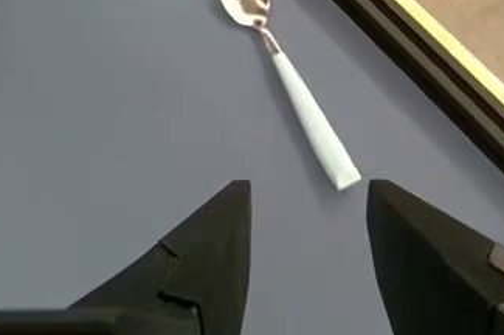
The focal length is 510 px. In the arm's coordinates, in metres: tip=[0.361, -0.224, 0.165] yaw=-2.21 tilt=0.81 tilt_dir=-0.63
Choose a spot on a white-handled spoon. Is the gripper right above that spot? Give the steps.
White-handled spoon: pixel (284, 78)
Where the gripper would land: (299, 299)
Offset right in the picture ≈ -0.006 m
Offset up in the picture ≈ 0.121 m
Picture right, in the arm's axes = (cos(yaw), sin(yaw)) = (cos(-2.21), sin(-2.21)) = (-0.597, -0.803)
Picture up, in the arm's axes = (-sin(yaw), cos(yaw)) = (0.803, -0.597)
Move = offset right · picture right + offset up · picture up = -0.006 · (-0.597, -0.803) + 0.121 · (0.803, -0.597) = (0.101, -0.067) m
Target = tip + move = (0.361, -0.224) + (0.101, -0.067) = (0.462, -0.291) m
Distance to move = √(0.101² + (-0.067)²) = 0.121 m
Lined up (within 0.02 m)? 0.121 ≥ 0.02, so no
